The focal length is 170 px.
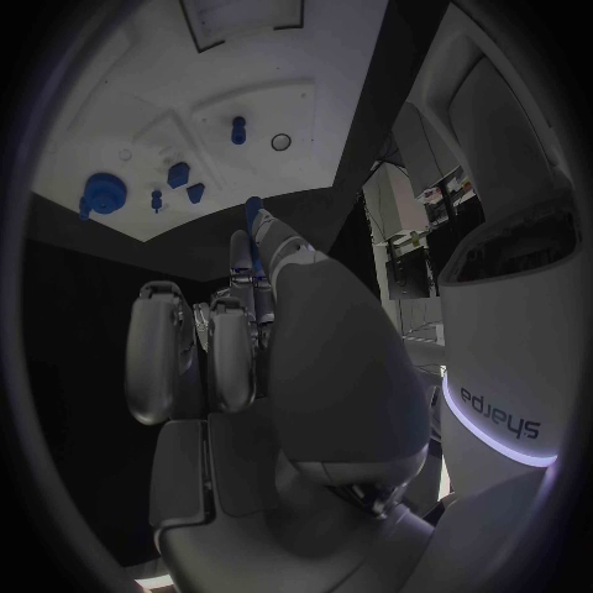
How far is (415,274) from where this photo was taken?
4.020ft

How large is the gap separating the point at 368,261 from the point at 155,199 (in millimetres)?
1405

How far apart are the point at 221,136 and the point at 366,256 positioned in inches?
53.83

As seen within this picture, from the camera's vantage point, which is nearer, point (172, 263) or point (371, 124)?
point (371, 124)

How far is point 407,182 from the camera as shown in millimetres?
1180

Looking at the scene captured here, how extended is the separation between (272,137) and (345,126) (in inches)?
3.27

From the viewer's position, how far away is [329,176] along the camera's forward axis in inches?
8.93

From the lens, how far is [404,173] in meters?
1.177

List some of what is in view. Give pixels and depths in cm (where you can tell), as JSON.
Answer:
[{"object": "standing blue peg", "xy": [236, 127], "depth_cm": 11.3}, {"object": "board", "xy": [246, 75]}]

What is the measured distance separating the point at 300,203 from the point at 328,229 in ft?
0.542

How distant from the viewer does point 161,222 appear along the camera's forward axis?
22.3cm

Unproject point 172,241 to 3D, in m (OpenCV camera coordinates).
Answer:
(-0.260, -0.095, 0.294)

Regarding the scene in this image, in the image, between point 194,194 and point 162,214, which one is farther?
point 162,214

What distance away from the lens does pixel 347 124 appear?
141mm

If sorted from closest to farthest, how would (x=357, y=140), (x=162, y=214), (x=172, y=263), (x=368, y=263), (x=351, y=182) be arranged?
(x=357, y=140) → (x=162, y=214) → (x=351, y=182) → (x=172, y=263) → (x=368, y=263)

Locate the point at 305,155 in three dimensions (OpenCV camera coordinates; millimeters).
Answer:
(17, -141, 177)

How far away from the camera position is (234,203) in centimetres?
24.2

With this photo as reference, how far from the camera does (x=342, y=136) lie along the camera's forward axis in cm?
15.7
